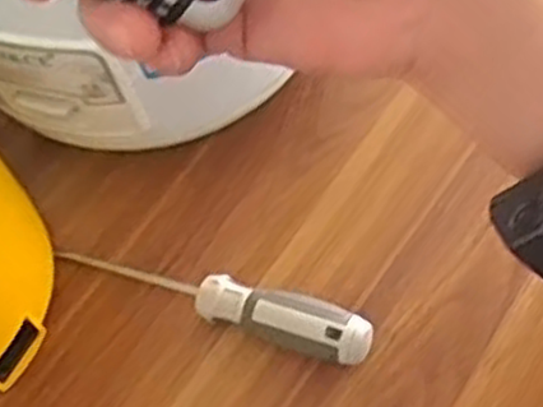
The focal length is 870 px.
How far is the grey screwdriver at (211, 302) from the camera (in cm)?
43.3
